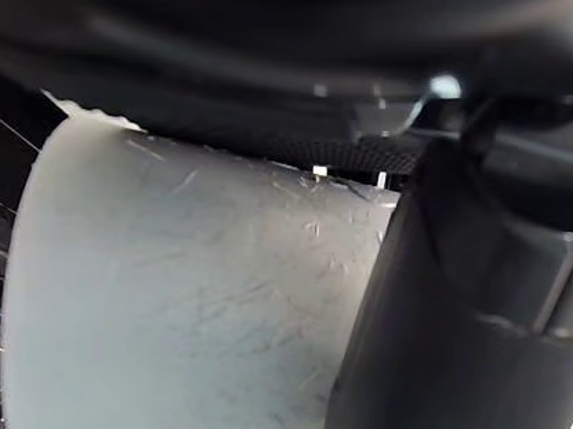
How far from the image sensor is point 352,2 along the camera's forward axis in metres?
0.046

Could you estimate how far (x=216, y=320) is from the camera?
0.079m

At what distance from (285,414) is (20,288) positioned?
50mm

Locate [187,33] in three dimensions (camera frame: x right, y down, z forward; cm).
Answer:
(-1.0, -1.9, 5.0)

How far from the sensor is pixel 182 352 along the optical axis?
0.256 feet

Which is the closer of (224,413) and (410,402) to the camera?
(410,402)

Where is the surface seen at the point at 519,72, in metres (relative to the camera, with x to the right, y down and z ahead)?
(0.027, -0.017, 0.048)

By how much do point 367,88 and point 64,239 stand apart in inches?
2.25

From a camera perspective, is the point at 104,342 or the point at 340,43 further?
the point at 104,342

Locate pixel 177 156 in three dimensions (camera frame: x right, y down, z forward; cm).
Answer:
(-1.9, -1.0, 8.4)

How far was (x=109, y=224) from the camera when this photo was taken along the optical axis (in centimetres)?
7.9

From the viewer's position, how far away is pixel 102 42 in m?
0.052

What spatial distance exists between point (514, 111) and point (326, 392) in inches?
2.32

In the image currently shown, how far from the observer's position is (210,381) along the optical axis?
0.079m

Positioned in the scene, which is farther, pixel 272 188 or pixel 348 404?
pixel 272 188

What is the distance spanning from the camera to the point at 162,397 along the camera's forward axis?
7.9 centimetres

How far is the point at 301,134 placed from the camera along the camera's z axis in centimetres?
6.3

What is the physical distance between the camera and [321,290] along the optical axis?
3.19 inches

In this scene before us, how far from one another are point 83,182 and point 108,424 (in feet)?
0.141

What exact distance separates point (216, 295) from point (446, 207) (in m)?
0.046
